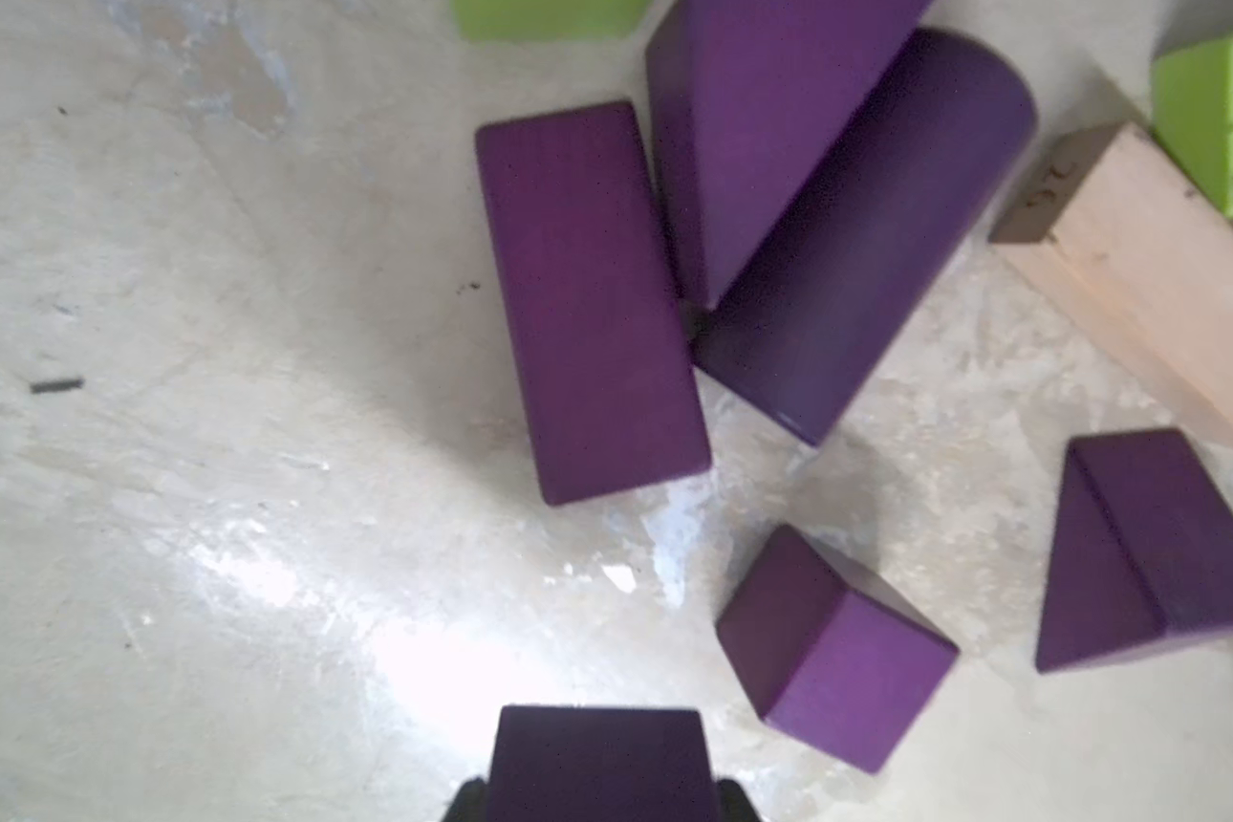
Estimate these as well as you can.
Along the viewing direction, how far away is the purple brick at x=572, y=211?
A: 58 millimeters
B: 108 millimeters
C: 32 millimeters

B

Along the viewing direction, how far away is the small purple cube at x=839, y=661?
A: 117 millimeters
B: 178 millimeters

A

The purple brick at x=572, y=211 width?
A: 115 millimeters
B: 57 millimeters
C: 28 millimeters
D: 232 millimeters

C

The length of the purple brick at x=572, y=211 is what?
A: 33 millimeters
B: 61 millimeters
C: 113 millimeters
D: 210 millimeters

B

